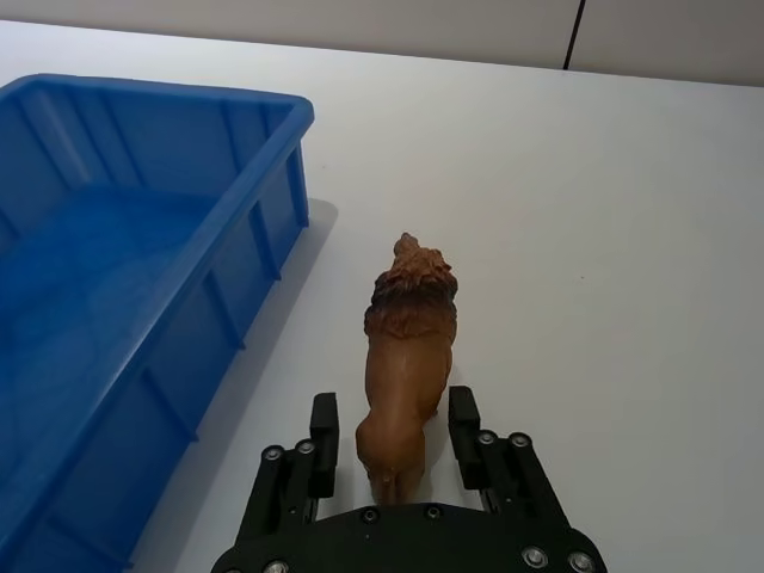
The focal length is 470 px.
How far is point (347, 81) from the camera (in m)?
0.434
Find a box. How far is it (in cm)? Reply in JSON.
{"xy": [179, 105], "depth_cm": 26.0}
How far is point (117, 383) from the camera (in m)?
0.134
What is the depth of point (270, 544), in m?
0.104
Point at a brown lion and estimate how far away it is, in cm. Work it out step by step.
Position in the image: (406, 339)
Edges: (365, 366), (449, 373)
Size in pixels = √((449 − 365)² + (373 − 366)²) = 84 px
True size ≈ 2.9 cm
Depth = focal length × true size / size in pixels = 470 × 2.9 / 84 = 16.2 cm
